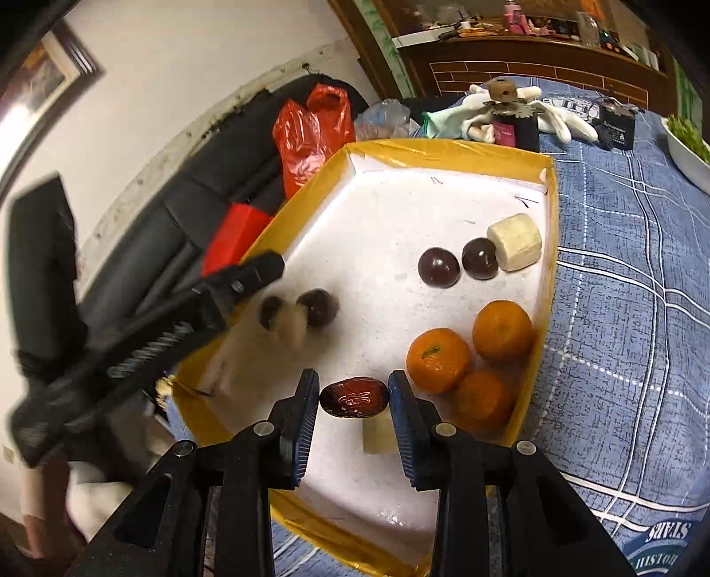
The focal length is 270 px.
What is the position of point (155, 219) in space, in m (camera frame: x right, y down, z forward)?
(-0.716, -0.317, 0.776)

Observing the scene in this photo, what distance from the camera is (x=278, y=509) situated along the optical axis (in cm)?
11.2

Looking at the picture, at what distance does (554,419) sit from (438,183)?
23.1 cm

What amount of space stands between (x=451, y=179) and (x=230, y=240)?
0.64 metres

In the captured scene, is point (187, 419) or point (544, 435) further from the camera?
point (187, 419)

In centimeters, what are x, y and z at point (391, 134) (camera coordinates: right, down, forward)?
(14.4, -61.3, 82.9)

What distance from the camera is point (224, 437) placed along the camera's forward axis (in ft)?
0.56

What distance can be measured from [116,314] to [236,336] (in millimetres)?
925

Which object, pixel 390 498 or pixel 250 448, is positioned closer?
pixel 250 448

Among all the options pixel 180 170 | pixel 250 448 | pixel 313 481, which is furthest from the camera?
pixel 180 170

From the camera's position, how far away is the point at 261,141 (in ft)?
3.01

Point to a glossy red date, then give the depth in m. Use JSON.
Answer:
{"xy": [354, 397], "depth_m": 0.110}

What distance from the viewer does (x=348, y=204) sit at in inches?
10.88

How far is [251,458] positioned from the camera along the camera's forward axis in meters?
0.06

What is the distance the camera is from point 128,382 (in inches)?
2.56

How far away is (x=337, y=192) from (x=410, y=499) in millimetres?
293

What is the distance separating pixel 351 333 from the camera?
0.640 ft

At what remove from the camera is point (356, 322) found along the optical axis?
0.20 m
